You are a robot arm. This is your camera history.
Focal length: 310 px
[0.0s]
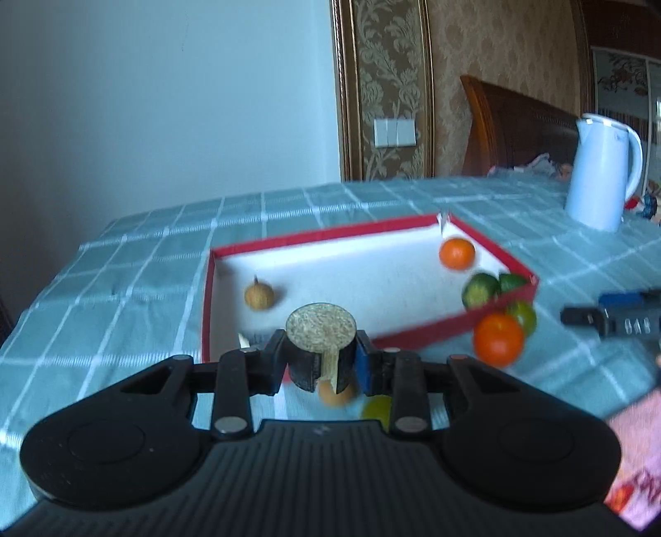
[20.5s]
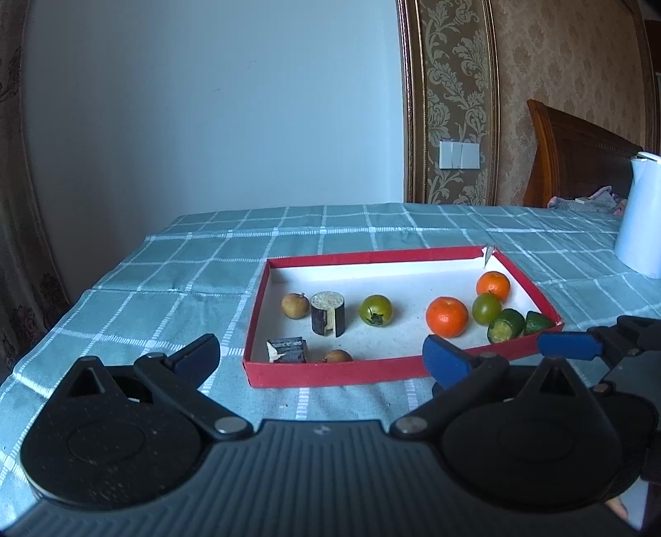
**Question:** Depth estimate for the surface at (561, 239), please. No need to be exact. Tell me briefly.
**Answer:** Estimated at 50 centimeters.

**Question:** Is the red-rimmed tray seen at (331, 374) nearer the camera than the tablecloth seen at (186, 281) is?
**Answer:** Yes

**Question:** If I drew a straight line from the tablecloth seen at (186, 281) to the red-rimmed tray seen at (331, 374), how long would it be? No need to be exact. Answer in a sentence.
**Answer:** I'd say 28 centimeters.

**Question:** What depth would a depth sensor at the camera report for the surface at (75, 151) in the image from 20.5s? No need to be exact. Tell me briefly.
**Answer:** 69 centimeters.

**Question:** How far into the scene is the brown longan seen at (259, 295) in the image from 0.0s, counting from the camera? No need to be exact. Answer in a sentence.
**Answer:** The brown longan seen at (259, 295) in the image from 0.0s sits about 28 centimeters away.

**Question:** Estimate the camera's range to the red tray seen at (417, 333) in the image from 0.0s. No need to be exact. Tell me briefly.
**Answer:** 22 centimeters.

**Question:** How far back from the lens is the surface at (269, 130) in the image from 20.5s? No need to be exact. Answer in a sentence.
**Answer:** I'd say 84 centimeters.

